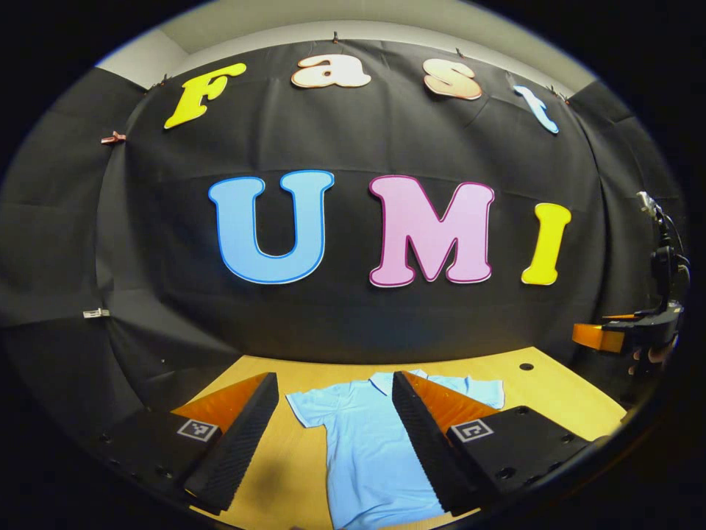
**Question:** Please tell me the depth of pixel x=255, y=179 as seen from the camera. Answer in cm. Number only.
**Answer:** 53.4

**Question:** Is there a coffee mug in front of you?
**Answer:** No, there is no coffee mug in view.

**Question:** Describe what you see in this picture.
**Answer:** A fisheye view shows two black and orange gripper fingers over a light blue polo shirt on a wooden table, with colourful letters spelling "Fast UMI" on a black cloth backdrop.

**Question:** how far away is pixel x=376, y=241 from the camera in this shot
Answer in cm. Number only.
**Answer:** 57.3

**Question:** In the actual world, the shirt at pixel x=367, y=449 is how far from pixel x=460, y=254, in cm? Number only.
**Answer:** 56.5

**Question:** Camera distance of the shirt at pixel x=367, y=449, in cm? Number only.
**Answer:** 32.2

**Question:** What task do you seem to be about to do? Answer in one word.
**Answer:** Folding

